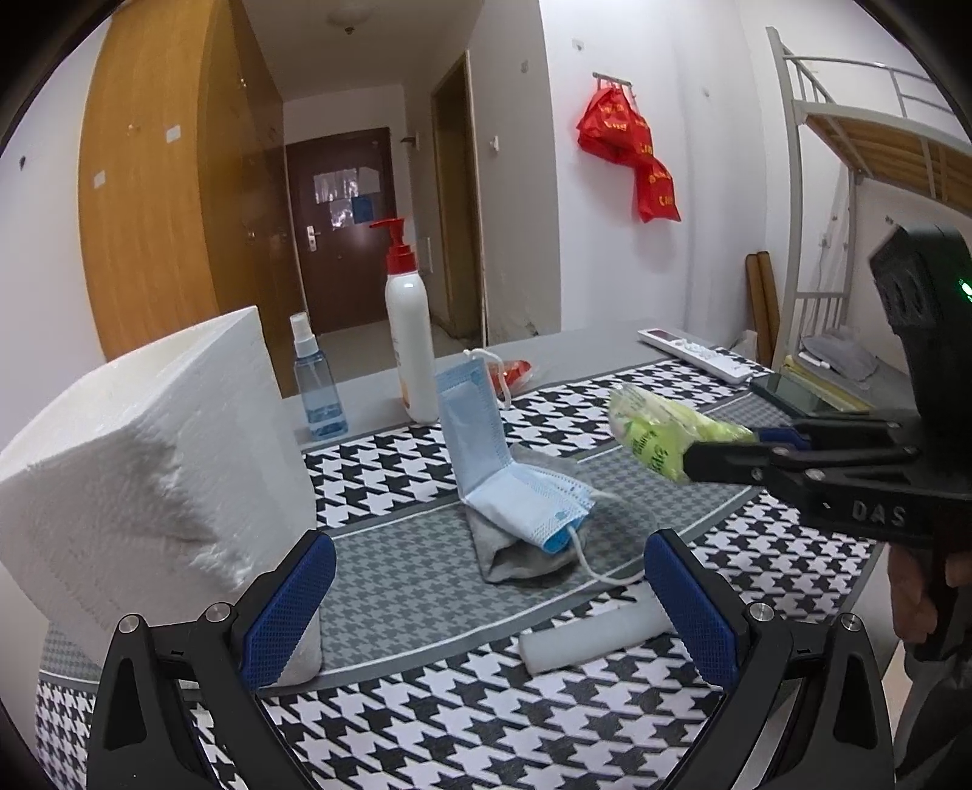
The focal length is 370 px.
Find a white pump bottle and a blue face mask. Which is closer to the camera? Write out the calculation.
White pump bottle: at (410, 329), depth ≈ 32.0 cm
Blue face mask: at (505, 462), depth ≈ 26.7 cm
Comparison: 26.7 < 32.0
Closer: blue face mask
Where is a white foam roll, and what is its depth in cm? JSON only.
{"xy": [584, 638], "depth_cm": 16.1}
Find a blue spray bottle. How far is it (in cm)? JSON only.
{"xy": [316, 383], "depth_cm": 33.7}
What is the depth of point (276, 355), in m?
1.837
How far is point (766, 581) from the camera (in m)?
0.173
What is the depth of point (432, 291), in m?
3.236
